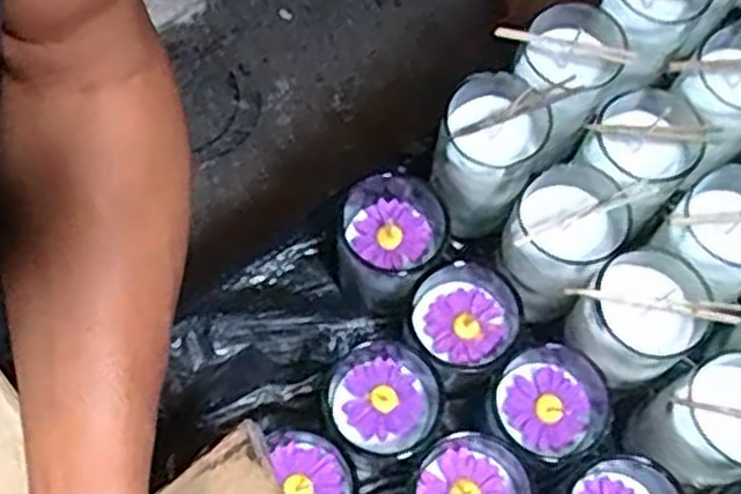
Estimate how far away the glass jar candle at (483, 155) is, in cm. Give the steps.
Opposite edges: (518, 77), (454, 238)
Real span ≈ 11.6 cm
Span in pixels = sqrt((518 - 454)^2 + (238 - 77)^2) = 173 px
Focal length ≈ 850 px
Depth = focal length * real span / span in pixels = 850 * 11.6 / 173 = 57.0 cm
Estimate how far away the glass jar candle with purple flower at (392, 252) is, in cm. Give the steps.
Opposite edges: (390, 172), (390, 314)
Real span ≈ 10.0 cm
Span in pixels = 314 - 172 = 142 px
Depth = focal length * real span / span in pixels = 850 * 10.0 / 142 = 59.9 cm
